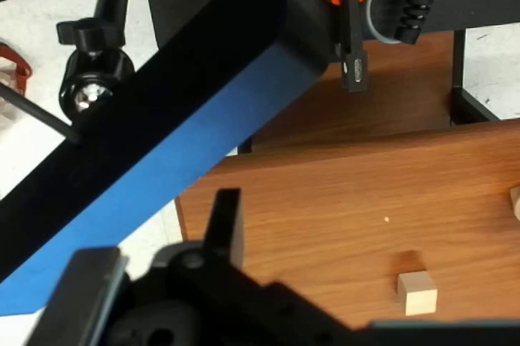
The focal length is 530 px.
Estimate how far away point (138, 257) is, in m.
1.40
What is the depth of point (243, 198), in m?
0.48
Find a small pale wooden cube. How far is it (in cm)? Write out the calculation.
Pixel: (417, 292)
Edge pixels: (414, 272), (420, 314)
Size in pixels = sqrt((420 - 414)^2 + (314 - 272)^2) = 42 px
Actual size ≈ 4.1 cm
Depth = focal length * actual size / size in pixels = 530 * 4.1 / 42 = 51.7 cm
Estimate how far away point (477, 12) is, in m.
0.46
